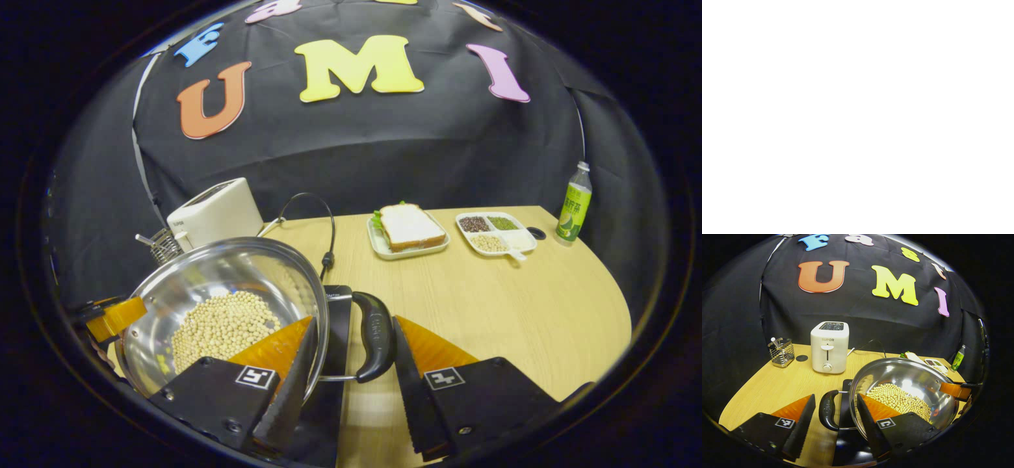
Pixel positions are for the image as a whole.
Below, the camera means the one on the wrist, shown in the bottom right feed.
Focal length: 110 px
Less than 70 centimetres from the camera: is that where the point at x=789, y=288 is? yes
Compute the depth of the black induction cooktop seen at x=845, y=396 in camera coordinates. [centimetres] I'd estimate 20.8 centimetres.
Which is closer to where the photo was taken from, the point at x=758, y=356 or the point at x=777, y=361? Closer: the point at x=777, y=361
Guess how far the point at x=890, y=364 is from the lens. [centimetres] Approximately 27.1 centimetres.
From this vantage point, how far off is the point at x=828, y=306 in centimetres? Roughly 47.7 centimetres.
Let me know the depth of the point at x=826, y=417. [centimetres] It's roughly 9.8 centimetres from the lens.
